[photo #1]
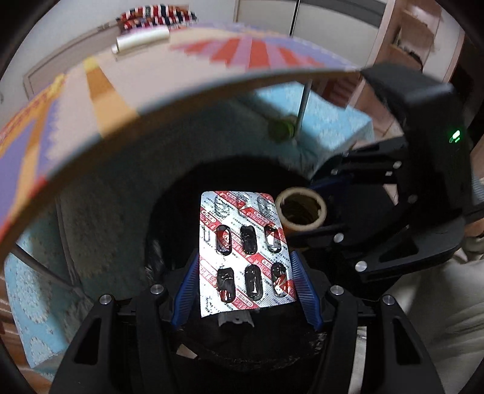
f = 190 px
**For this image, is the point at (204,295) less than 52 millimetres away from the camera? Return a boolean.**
False

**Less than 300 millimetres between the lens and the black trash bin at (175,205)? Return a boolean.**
True

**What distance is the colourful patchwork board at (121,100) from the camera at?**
100 millimetres

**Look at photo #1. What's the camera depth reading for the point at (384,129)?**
1471 millimetres

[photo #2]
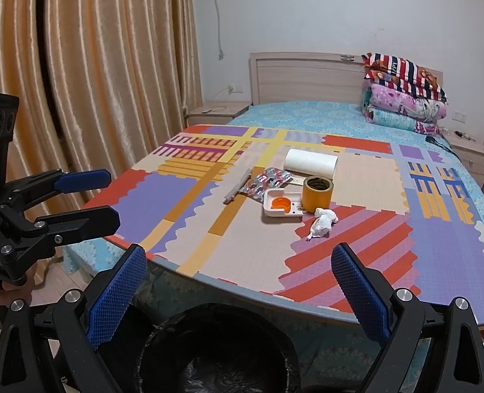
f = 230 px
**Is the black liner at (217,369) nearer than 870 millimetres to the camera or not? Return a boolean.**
True

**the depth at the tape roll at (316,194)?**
332 millimetres

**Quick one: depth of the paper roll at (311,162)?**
427 millimetres

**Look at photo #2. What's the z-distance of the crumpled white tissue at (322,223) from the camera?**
311 millimetres

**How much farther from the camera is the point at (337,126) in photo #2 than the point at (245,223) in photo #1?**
1244 millimetres

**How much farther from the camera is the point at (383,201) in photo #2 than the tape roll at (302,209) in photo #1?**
176 millimetres

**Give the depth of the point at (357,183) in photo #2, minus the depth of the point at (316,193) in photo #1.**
239 millimetres

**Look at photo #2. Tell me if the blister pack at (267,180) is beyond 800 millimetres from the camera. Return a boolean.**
False

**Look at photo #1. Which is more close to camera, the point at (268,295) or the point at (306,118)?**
The point at (268,295)

